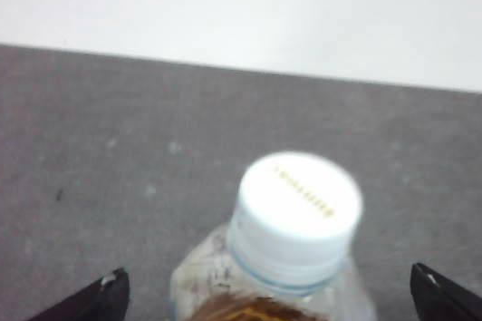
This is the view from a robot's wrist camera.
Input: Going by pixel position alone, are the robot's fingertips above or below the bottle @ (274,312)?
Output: The robot's fingertips appear above the bottle @ (274,312) in the 2D image.
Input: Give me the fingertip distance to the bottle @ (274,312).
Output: 2.3 centimetres in a straight line.
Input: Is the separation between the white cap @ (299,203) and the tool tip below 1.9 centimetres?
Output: Nope
